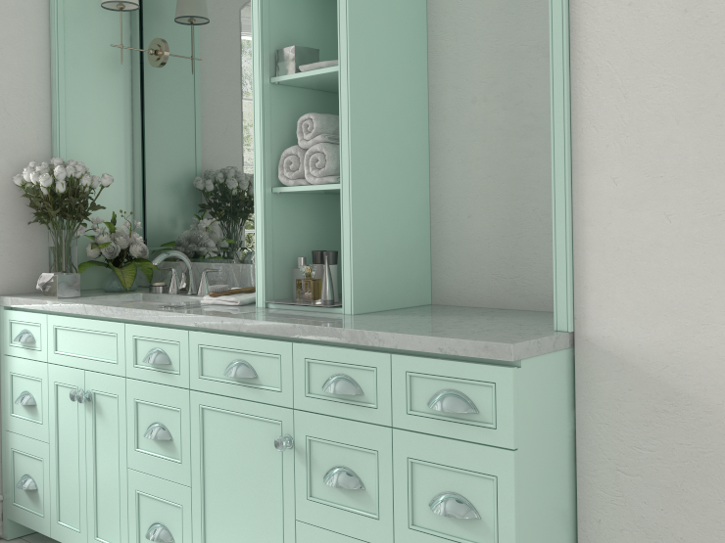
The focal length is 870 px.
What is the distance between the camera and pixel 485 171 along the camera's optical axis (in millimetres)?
3096

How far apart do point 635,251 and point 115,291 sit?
268cm

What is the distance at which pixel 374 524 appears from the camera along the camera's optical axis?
256 centimetres

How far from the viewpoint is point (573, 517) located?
2.47 meters

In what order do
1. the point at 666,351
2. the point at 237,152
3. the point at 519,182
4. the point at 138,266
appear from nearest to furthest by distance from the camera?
the point at 666,351 → the point at 519,182 → the point at 237,152 → the point at 138,266

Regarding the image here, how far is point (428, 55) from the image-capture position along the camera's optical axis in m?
3.24

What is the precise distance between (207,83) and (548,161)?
189 cm

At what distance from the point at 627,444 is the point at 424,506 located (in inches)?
22.7

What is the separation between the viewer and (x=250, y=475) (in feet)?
9.64

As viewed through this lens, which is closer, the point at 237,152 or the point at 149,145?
the point at 237,152

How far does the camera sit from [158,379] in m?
3.25

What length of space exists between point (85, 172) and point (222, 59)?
0.83 metres

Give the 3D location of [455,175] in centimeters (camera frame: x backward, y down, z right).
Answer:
(-319, -35, 34)

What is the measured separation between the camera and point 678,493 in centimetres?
226

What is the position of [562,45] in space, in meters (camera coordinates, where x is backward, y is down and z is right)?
(-2.38, -0.63, 0.56)

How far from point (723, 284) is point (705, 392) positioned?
0.28 metres

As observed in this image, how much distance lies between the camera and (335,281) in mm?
3211

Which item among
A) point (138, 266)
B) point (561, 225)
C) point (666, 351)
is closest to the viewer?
point (666, 351)

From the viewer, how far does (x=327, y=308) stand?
10.0 feet

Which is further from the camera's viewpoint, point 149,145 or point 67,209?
point 149,145

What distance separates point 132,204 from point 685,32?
10.3ft

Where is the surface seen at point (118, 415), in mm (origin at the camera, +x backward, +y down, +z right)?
(-3444, 563, -959)

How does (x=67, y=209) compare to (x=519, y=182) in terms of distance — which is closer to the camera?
(x=519, y=182)
